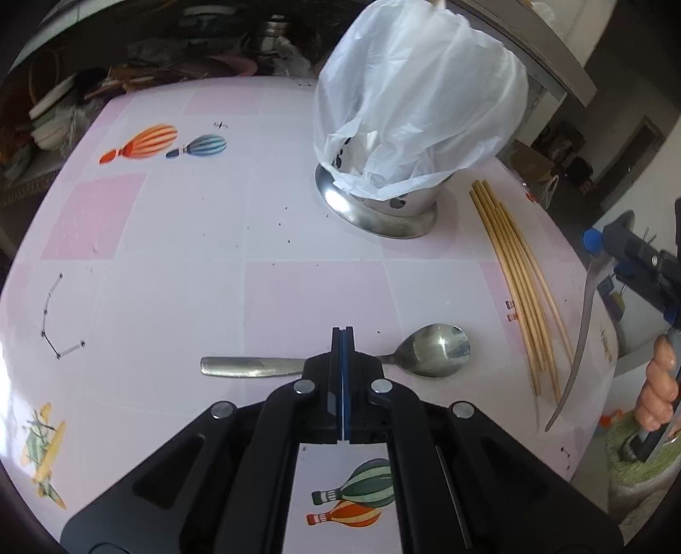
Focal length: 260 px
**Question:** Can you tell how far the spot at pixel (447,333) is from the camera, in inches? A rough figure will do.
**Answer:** Estimated at 6 inches.

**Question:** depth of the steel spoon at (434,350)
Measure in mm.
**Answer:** I'd estimate 153 millimeters.

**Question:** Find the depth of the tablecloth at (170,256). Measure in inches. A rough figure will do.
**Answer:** That's 6 inches.

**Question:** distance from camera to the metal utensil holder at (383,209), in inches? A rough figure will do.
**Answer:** It's about 8 inches away.

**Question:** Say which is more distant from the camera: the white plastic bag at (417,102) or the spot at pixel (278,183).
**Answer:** The spot at pixel (278,183), by depth.

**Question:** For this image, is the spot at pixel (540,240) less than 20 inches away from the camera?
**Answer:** yes

